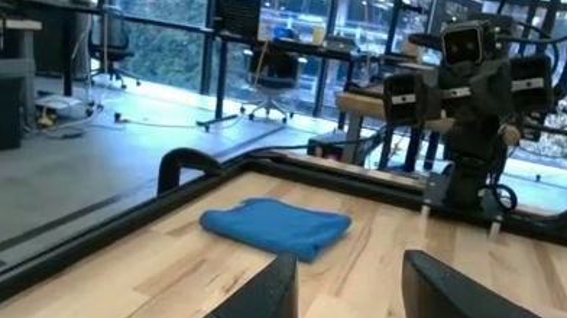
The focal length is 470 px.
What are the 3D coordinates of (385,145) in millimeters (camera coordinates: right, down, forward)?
(718, -94, 3282)

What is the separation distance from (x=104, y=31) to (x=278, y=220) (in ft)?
15.719

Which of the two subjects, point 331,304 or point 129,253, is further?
point 129,253

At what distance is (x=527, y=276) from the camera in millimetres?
559

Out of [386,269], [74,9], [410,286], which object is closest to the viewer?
[410,286]

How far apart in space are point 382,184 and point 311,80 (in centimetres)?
380.6

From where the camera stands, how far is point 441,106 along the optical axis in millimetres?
552

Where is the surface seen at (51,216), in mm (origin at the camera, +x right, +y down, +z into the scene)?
(-1173, 292, 2404)

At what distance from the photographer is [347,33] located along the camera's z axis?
4191 millimetres

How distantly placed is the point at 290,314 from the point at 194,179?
2.059ft

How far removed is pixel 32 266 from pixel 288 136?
13.024 ft

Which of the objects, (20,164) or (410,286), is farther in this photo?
(20,164)

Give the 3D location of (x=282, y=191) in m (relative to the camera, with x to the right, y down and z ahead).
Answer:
(0.000, 0.052, 0.743)

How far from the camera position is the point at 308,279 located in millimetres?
486

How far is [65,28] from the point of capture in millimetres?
4064

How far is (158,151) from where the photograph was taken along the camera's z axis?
3719 mm

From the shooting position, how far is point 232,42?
4.489 m

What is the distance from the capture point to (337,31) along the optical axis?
13.844 ft

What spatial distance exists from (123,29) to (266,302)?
5.378m

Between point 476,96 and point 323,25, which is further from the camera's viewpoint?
point 323,25

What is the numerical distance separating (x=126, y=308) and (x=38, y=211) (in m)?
2.314

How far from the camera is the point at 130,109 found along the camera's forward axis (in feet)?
15.537

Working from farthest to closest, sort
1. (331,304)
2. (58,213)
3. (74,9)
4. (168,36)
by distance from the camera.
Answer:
(168,36) > (74,9) > (58,213) > (331,304)
